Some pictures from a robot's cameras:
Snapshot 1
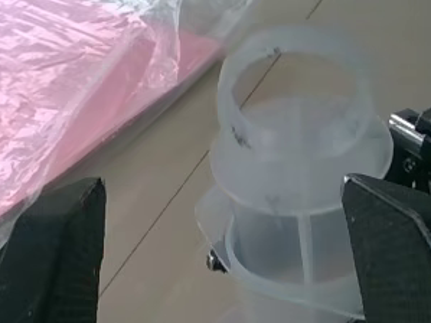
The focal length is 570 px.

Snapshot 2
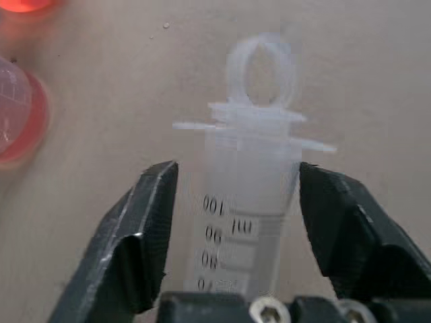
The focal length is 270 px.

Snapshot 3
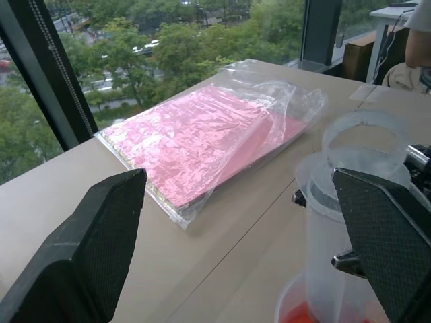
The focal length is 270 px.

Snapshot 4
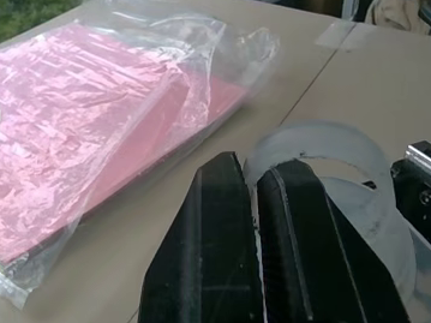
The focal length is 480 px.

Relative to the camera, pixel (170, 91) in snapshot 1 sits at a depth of 44.7 centimeters.
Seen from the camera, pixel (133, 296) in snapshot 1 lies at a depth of 32.0 centimeters.
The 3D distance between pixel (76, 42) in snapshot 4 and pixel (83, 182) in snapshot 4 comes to 23.7 centimeters.
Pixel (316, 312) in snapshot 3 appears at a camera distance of 19.8 centimeters.
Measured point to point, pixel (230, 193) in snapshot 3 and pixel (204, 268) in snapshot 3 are 11.8 centimeters apart.
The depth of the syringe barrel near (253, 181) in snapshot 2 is 9.0 centimeters.
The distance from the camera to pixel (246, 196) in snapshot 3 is 37.5 centimeters.
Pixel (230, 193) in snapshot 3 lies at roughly 38.1 centimeters from the camera.
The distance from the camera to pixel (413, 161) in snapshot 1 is 16.4 centimeters.
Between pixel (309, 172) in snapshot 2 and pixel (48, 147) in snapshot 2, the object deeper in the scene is pixel (48, 147) in snapshot 2.
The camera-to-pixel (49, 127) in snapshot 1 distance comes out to 40.5 centimeters.
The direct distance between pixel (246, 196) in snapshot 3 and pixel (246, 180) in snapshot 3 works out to 3.2 centimeters.
